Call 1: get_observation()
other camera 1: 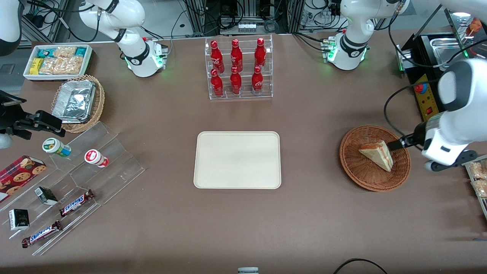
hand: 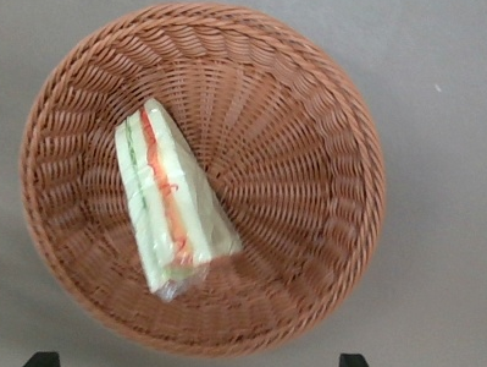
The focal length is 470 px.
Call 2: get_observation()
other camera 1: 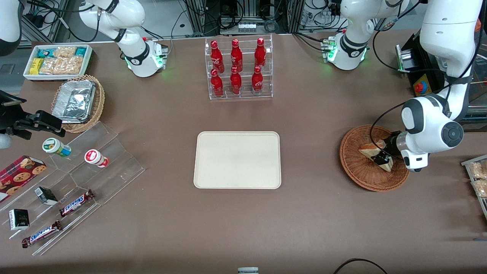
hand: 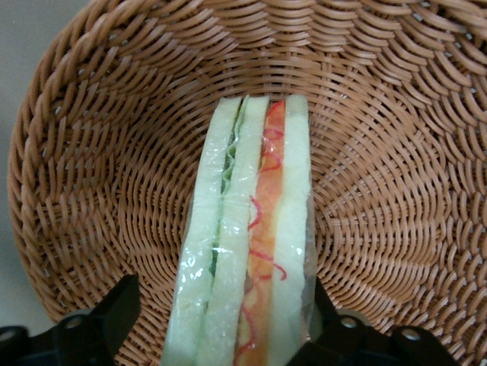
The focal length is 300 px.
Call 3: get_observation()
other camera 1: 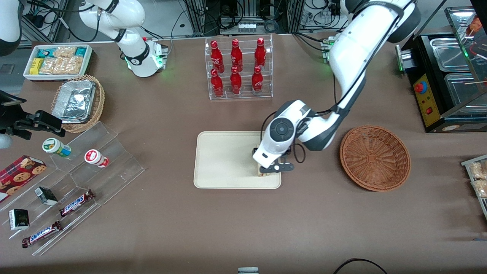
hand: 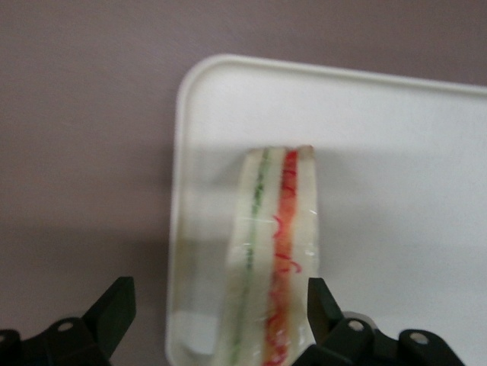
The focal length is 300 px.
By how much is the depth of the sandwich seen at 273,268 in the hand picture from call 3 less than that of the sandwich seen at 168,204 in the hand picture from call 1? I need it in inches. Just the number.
6.7

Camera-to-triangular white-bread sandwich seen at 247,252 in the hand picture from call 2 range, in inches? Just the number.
4.6

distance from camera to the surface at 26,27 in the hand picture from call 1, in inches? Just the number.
15.8

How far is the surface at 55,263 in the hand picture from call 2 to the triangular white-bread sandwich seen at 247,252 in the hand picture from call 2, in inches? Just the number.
5.3

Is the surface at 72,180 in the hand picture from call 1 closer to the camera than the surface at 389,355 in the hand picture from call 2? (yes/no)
No

